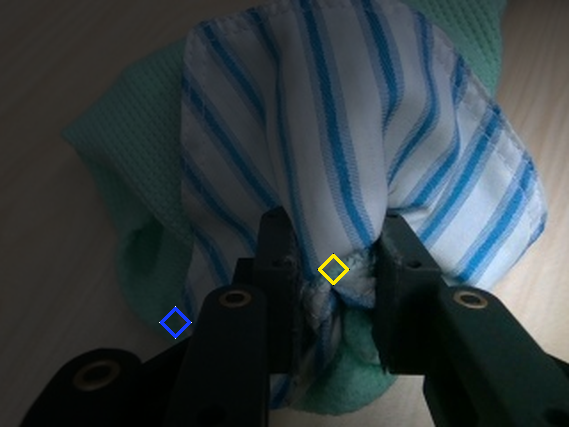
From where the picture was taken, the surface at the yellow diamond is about 8.8 cm away.
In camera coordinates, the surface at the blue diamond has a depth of 12.7 cm.
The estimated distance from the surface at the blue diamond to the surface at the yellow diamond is 6.6 cm.
